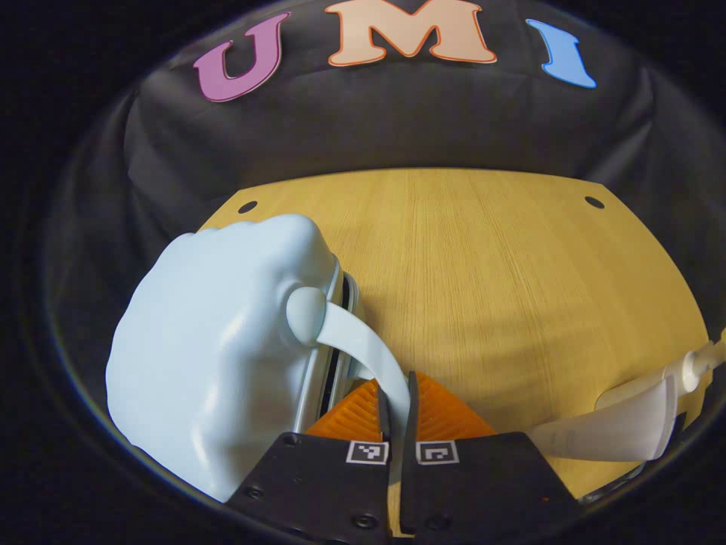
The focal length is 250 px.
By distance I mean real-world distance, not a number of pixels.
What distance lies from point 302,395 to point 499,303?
0.233 metres

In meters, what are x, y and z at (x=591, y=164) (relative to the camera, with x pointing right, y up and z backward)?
(0.579, 0.340, -0.354)

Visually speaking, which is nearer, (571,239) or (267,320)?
(267,320)

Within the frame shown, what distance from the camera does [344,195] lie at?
0.482 m

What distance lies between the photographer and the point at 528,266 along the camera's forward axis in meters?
0.270

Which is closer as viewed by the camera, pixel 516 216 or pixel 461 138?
pixel 516 216

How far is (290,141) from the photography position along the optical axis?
1.592 ft

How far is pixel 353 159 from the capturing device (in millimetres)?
519

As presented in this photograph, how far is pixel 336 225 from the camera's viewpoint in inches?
16.26

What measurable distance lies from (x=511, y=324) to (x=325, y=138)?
549mm

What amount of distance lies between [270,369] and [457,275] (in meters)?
0.249

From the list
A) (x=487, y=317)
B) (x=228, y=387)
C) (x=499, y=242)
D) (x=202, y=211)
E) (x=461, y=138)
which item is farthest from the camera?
(x=202, y=211)

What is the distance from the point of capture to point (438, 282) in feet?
0.935

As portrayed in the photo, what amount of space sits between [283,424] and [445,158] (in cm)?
58.8

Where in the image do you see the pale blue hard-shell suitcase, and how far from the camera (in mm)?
(215, 356), 100 mm

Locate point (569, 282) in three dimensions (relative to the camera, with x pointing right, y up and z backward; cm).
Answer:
(27.0, -1.4, -23.5)

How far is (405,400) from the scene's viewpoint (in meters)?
0.110

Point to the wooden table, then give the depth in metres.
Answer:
(495, 266), 0.283 metres

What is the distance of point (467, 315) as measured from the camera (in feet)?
0.804

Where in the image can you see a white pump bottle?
(624,427)
